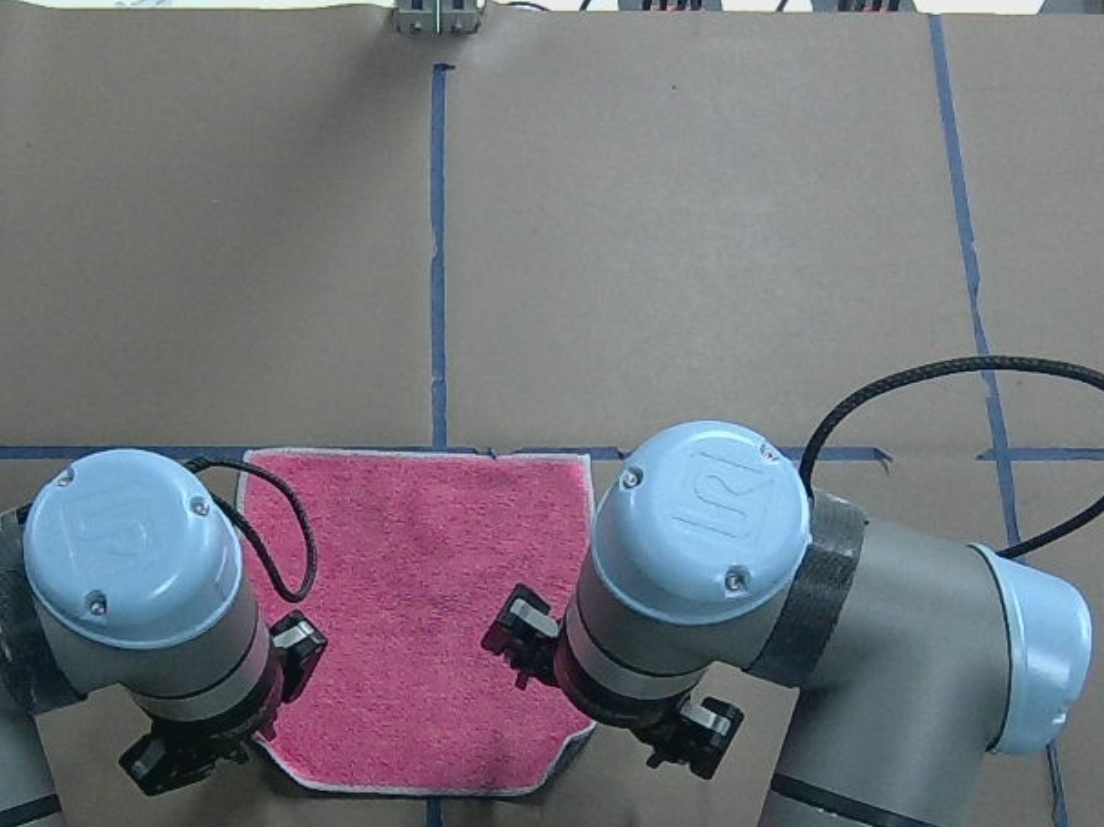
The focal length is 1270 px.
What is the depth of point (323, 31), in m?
1.028
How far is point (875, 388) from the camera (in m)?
0.912
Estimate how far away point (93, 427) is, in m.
0.901
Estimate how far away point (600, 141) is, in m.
0.992
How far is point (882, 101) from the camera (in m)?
1.014
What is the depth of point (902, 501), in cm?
89.0
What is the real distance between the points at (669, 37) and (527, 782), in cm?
62.4
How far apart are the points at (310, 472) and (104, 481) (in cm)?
40.3
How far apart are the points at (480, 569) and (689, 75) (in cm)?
46.2
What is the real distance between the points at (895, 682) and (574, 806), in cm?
35.4
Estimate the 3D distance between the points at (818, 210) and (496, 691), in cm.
46.0
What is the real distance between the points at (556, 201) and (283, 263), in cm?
21.5
